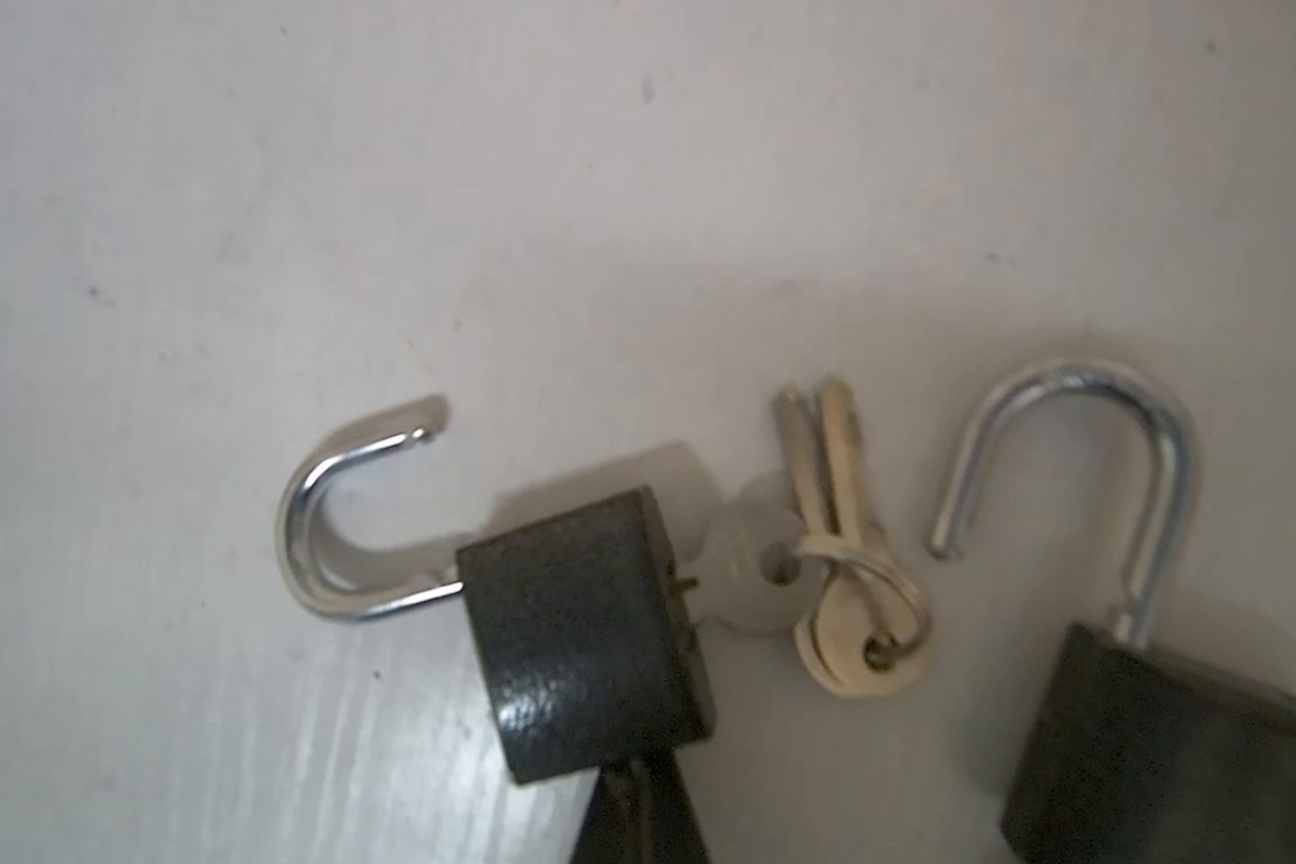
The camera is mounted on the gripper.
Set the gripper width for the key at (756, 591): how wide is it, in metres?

I'd say 0.02 metres.

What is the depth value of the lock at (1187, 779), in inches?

Roughly 3 inches.

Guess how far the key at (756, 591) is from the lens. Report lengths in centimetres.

Approximately 10 centimetres.

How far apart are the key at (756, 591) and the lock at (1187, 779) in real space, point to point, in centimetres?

Just about 5 centimetres.

